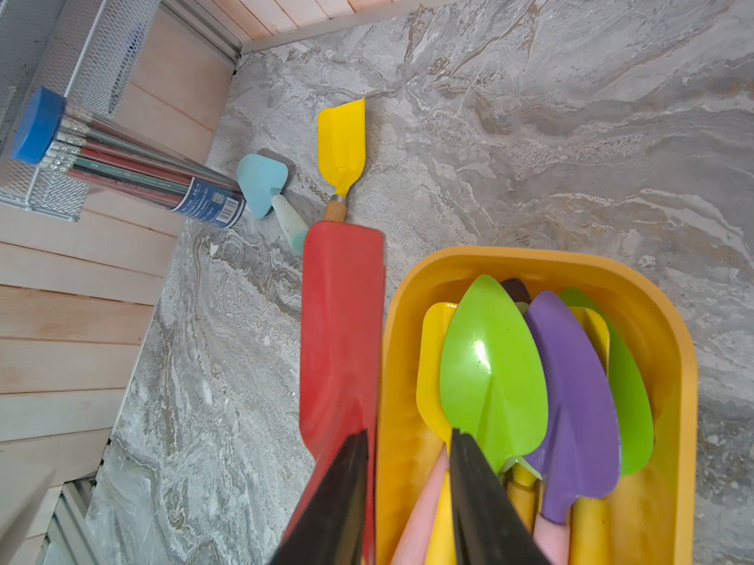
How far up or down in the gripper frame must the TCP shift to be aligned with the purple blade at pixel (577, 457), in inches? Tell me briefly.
Approximately 3.0 in down.
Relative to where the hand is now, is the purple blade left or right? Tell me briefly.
My answer: right.
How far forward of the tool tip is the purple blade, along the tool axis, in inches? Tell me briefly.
2.0 in.
